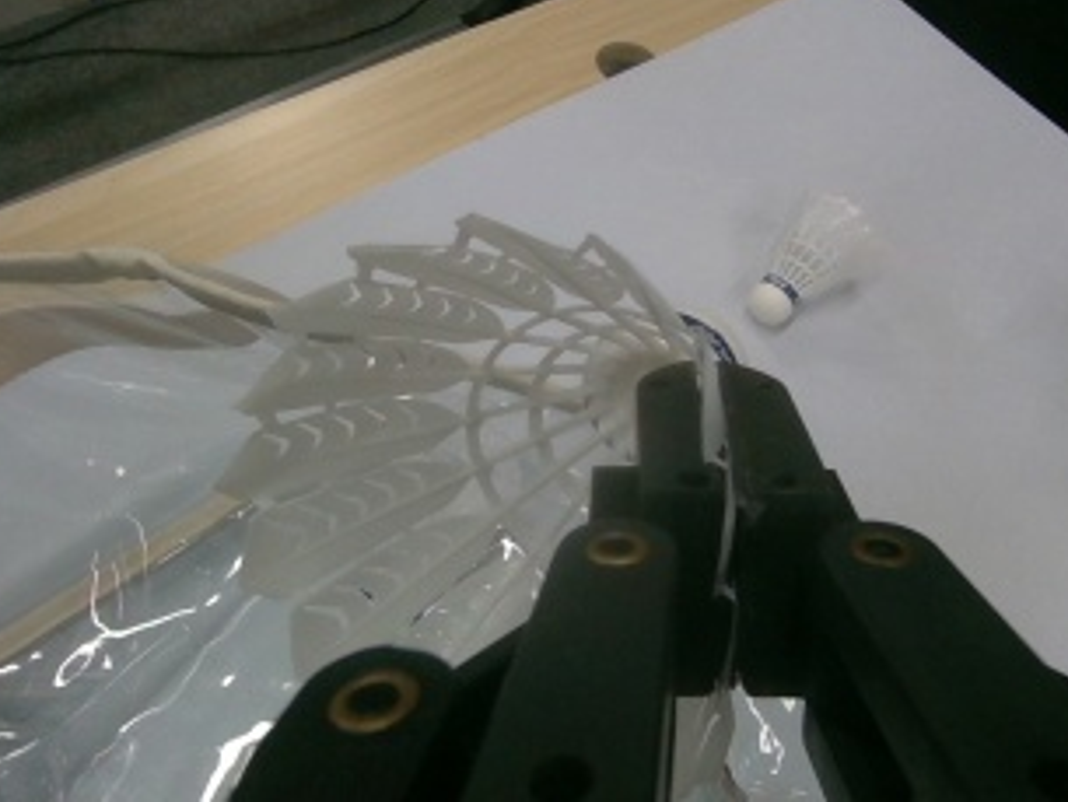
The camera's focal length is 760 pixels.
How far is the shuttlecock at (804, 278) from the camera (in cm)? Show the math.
Actual size ≈ 7.9 cm
Edges: (780, 324), (846, 200)
Size in pixels = √((846 − 780)² + (324 − 200)²) = 140 px
Distance = focal length × actual size / size in pixels = 760 × 7.9 / 140 = 42.9 cm
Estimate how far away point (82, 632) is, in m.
0.300
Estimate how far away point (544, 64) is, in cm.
53.5
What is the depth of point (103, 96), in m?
1.187
